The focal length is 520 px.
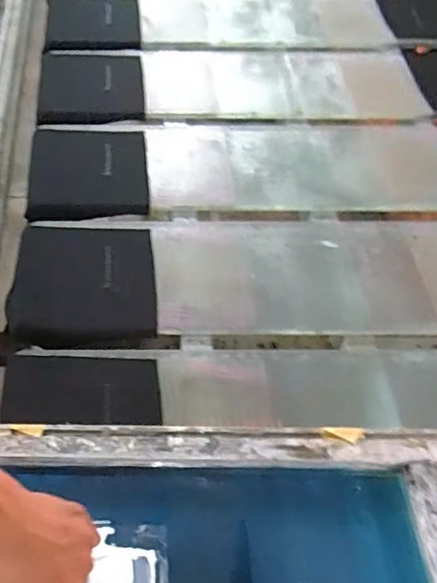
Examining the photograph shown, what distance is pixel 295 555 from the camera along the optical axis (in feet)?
1.759

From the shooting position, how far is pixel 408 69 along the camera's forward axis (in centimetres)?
116.1

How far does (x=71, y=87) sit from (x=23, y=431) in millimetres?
650

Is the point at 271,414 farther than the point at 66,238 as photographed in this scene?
No

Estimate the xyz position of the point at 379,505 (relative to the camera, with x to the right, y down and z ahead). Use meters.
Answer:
(0.163, 0.235, 0.584)

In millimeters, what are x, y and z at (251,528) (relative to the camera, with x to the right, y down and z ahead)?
(29, 255, 544)

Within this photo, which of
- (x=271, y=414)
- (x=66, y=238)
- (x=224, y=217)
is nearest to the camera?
(x=271, y=414)

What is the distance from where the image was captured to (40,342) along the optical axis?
638 millimetres

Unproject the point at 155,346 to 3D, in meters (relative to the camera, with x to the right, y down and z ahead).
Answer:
(-0.089, 0.076, 0.666)

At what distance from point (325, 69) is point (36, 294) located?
71.9 cm

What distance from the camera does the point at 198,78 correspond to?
101.5 cm

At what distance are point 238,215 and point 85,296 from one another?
0.885 feet

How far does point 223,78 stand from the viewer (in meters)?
1.034

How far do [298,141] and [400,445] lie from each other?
542mm

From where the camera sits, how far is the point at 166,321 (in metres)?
0.688

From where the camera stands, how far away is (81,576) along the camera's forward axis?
352mm

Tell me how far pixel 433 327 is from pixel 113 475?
1.535 ft

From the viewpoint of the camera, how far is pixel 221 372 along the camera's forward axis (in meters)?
0.653

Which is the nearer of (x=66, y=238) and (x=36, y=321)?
(x=36, y=321)

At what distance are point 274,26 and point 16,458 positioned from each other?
103.0 centimetres

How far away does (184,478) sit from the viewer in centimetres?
55.7

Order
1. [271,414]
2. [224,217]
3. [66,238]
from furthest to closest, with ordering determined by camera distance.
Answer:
1. [224,217]
2. [66,238]
3. [271,414]
